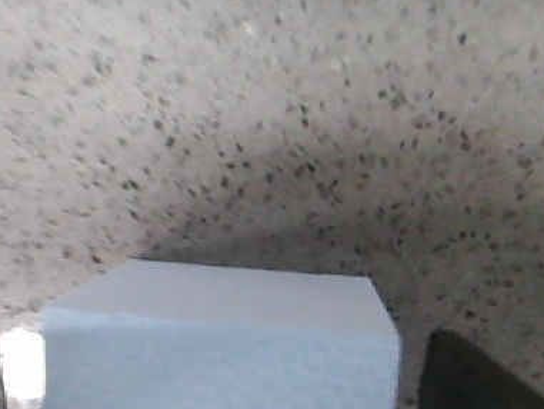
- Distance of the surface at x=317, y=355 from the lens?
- 11.5 cm
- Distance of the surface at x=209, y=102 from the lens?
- 17.4 cm
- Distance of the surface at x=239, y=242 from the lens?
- 17.5 cm
